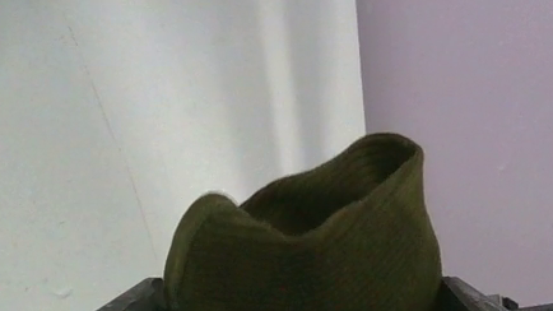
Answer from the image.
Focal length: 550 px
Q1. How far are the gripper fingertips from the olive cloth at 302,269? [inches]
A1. 1.2

